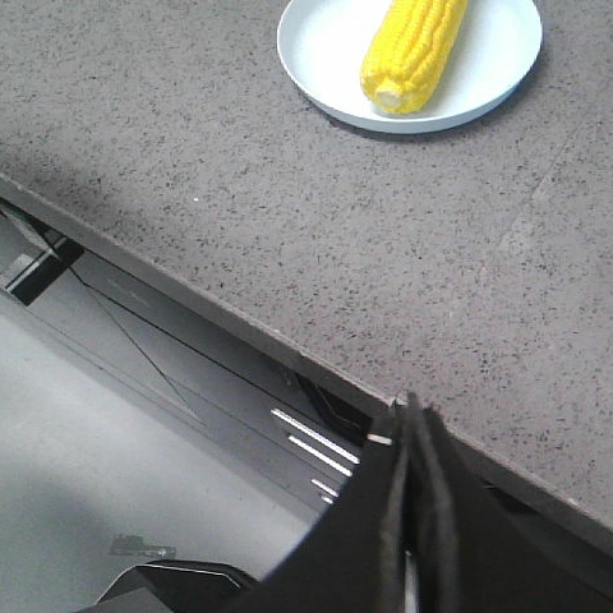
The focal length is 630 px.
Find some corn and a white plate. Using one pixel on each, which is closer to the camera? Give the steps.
Corn: pixel (406, 58), depth ~ 38.5 cm
White plate: pixel (323, 35), depth ~ 46.5 cm
Depths: 38.5 < 46.5
Closer: corn
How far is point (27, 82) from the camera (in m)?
0.456
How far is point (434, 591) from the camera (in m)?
0.071
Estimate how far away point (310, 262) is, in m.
0.365
